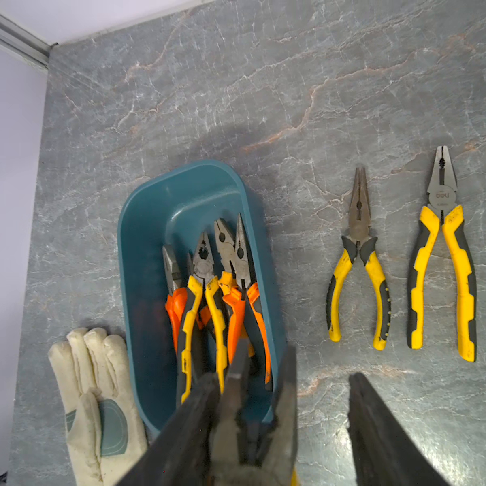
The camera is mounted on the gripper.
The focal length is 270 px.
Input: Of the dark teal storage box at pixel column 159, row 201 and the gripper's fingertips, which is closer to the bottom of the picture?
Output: The gripper's fingertips are nearer the bottom of the picture than the dark teal storage box at pixel column 159, row 201.
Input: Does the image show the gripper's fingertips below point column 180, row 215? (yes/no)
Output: Yes.
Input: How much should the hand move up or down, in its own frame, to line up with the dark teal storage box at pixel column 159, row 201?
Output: Shift 2.2 cm down.
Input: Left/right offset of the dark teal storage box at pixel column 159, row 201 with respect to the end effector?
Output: Something like 14.5 cm left.
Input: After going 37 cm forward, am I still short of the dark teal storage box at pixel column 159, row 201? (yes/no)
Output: No
